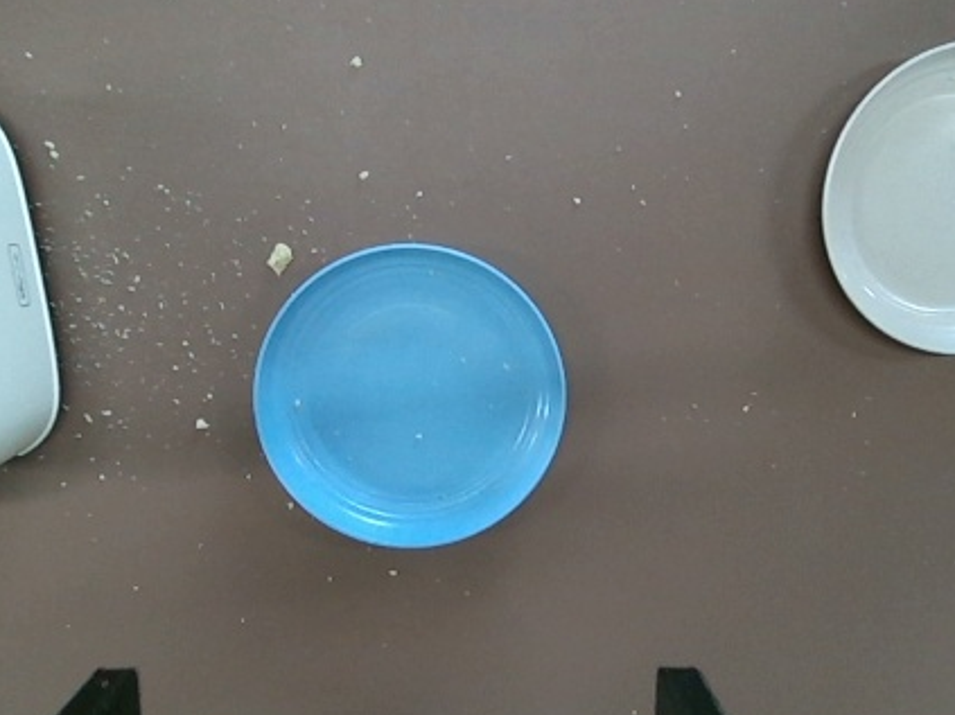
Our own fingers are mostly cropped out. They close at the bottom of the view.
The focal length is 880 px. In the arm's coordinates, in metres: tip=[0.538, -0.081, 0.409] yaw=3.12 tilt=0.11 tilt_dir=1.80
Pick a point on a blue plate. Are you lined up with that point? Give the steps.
Blue plate: pixel (412, 371)
Where the gripper would land: (423, 329)
Offset right in the picture ~ -0.008 m
Offset up in the picture ~ -0.028 m
Picture right, in the arm's axes = (cos(yaw), sin(yaw)) = (cos(3.12), sin(3.12)) = (-1.000, 0.022)
Picture up, in the arm's axes = (-sin(yaw), cos(yaw)) = (-0.022, -1.000)
Move = offset right * picture right + offset up * picture up = -0.008 * (-1.000, 0.022) + (-0.028) * (-0.022, -1.000) = (0.009, 0.028) m
Target = tip + move = (0.538, -0.081) + (0.009, 0.028) = (0.547, -0.053) m
Distance to move = sqrt(0.009**2 + 0.028**2) = 0.029 m
Lined up (within 0.02 m)? 0.029 >= 0.02, so no
